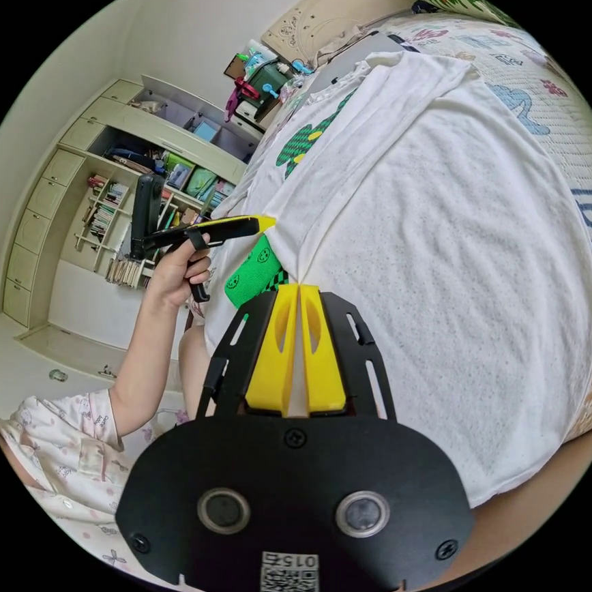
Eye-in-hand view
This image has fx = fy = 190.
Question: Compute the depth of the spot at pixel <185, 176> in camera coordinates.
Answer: 93.1 in

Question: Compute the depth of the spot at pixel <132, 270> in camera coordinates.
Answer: 82.0 in

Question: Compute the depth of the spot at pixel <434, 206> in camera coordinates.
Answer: 5.3 in

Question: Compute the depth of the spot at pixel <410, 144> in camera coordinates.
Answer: 6.4 in

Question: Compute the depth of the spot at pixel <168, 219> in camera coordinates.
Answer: 94.0 in

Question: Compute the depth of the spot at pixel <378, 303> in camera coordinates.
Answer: 6.2 in

